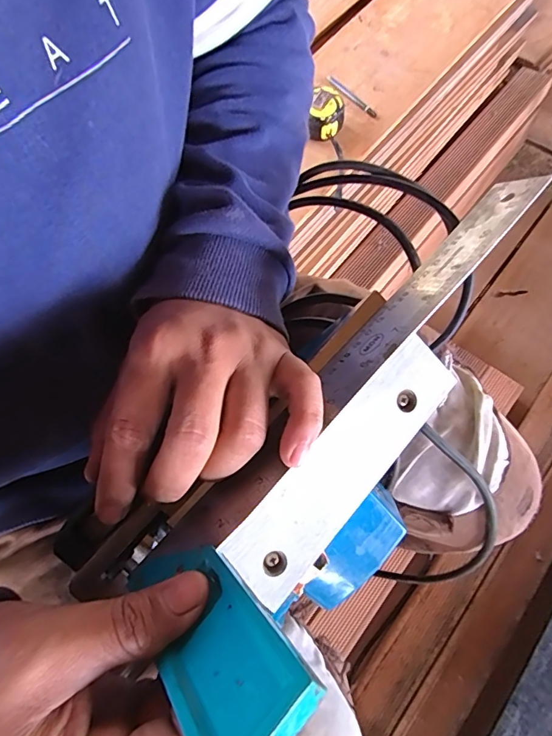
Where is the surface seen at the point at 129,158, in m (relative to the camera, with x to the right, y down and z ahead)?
(-0.070, -0.100, 0.225)

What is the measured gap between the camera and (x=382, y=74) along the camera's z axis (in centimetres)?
74.6

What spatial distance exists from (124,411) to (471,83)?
962 millimetres

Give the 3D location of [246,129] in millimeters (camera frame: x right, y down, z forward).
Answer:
(-18, -150, 293)

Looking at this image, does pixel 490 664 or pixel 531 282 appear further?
pixel 531 282

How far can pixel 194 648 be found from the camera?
16.2 centimetres

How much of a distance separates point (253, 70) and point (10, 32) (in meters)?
0.168

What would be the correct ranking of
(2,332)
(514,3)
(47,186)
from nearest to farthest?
(47,186) < (2,332) < (514,3)

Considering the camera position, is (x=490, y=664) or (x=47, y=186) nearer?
(x=47, y=186)

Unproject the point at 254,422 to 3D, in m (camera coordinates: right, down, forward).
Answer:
(-0.009, 0.024, 0.198)

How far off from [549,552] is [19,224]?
83.1 centimetres

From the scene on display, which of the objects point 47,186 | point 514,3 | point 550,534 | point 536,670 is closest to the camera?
point 47,186

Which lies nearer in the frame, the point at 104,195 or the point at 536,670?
the point at 104,195

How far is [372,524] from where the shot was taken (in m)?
0.262

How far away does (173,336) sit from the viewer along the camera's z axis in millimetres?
209

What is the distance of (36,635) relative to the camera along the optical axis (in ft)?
0.487

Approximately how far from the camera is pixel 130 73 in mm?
206

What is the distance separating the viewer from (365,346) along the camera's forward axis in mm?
239

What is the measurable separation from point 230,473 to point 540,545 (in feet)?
2.367

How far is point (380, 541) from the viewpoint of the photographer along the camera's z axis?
0.872ft

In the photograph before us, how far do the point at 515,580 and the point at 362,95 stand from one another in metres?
0.798

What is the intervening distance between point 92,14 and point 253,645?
0.241 m

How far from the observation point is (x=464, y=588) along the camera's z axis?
0.706 meters
